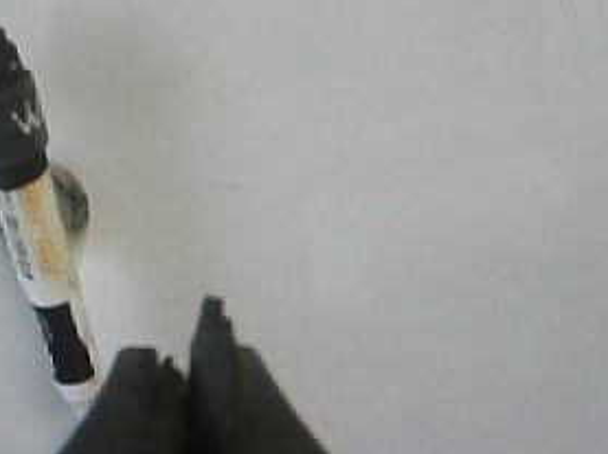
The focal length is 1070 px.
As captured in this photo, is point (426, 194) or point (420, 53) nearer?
point (420, 53)

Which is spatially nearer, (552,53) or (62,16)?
(62,16)

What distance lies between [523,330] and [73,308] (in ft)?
0.494

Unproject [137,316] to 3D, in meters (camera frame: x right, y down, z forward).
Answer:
(-0.054, 0.029, 0.345)

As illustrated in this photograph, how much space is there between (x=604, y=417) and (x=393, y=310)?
91 millimetres

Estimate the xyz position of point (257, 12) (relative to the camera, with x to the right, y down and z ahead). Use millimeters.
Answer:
(-13, -60, 300)

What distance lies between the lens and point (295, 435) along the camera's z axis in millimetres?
101

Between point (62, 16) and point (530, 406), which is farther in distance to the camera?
point (530, 406)

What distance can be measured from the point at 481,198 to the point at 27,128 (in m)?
0.143

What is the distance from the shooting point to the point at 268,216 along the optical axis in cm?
33.3

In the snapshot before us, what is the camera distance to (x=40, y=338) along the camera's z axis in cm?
34.4

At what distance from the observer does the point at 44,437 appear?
0.364m

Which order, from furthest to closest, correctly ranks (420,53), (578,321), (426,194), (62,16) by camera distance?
(578,321), (426,194), (420,53), (62,16)

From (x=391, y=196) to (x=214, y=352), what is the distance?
224mm

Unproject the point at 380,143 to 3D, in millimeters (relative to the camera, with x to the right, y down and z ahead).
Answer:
(23, -25, 326)

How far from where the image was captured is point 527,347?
37.2cm

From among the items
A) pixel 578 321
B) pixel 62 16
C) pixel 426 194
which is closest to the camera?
pixel 62 16

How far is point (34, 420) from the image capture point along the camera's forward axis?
1.180 feet

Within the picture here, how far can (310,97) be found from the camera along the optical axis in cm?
31.6

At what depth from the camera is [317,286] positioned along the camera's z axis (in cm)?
34.8

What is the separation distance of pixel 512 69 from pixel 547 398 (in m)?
0.125

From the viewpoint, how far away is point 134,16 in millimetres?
295

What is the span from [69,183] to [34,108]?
34mm
